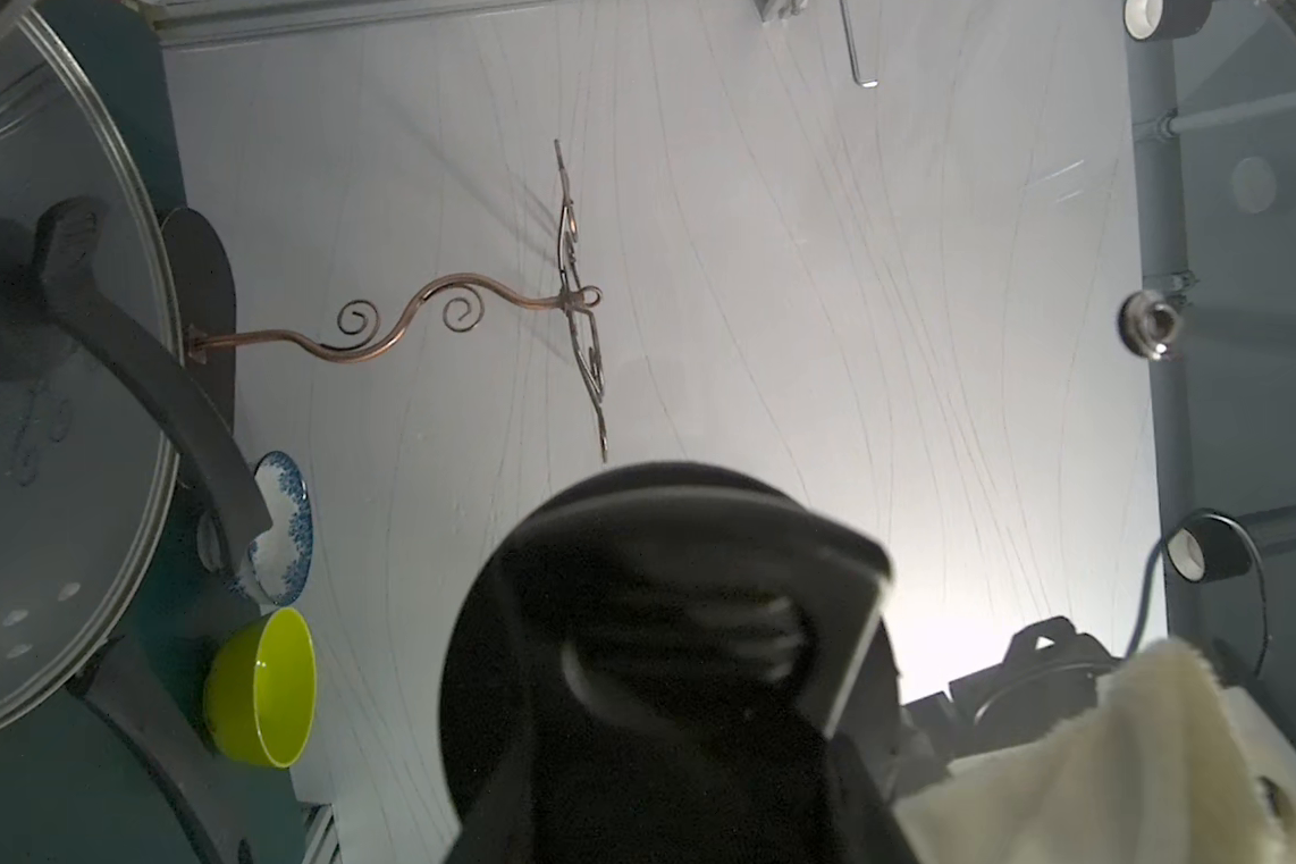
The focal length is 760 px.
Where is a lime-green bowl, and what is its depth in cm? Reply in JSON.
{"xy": [257, 701], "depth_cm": 56.3}
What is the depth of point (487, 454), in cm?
74.1
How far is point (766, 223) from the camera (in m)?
0.769
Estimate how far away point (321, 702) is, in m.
0.740
